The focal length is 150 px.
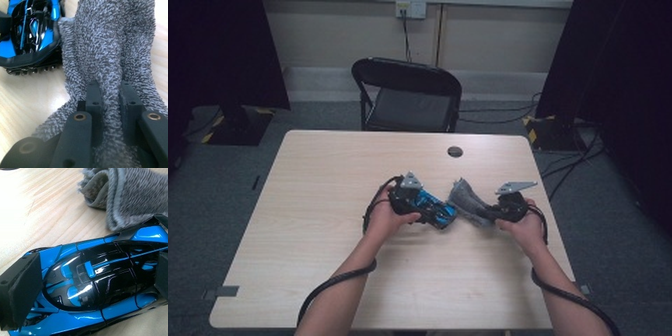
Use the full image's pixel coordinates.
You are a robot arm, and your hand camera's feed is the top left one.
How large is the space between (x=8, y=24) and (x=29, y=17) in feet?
0.07

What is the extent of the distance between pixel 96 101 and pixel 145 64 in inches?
2.00

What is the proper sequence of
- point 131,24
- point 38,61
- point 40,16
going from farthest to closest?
point 40,16
point 38,61
point 131,24

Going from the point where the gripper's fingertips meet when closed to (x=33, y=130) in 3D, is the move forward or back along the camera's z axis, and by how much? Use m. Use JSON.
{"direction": "forward", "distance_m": 0.019}

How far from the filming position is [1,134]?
0.440 ft

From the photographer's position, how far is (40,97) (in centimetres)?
14.5

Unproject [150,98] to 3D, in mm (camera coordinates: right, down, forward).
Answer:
(39, 9, 88)

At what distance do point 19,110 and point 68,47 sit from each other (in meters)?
0.07

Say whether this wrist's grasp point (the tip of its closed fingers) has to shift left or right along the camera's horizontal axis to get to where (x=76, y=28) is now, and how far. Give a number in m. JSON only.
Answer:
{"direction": "left", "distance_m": 0.022}

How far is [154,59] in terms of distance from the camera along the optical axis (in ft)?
0.47

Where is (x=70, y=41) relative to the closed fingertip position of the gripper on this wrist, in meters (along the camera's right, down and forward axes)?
(-0.028, -0.040, 0.010)

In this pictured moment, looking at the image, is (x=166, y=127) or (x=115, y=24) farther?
(x=115, y=24)

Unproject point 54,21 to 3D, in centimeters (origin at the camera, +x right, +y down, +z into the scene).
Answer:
(-2.9, -6.4, 15.6)

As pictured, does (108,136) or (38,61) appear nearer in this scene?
(108,136)

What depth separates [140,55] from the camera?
0.330 feet

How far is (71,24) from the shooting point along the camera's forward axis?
5.16 inches

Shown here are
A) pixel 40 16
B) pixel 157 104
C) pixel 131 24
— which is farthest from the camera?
pixel 40 16

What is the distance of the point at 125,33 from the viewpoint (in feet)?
0.34

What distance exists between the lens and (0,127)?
138mm

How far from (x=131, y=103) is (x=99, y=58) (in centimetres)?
3.2

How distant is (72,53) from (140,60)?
0.05 metres

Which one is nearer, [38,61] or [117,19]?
[117,19]

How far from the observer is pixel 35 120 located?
0.442ft

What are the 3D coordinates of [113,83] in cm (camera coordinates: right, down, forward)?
(1.6, -0.1, 7.9)

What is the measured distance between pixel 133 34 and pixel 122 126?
67mm

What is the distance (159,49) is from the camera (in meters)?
0.15

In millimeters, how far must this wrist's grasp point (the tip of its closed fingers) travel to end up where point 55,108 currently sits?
51
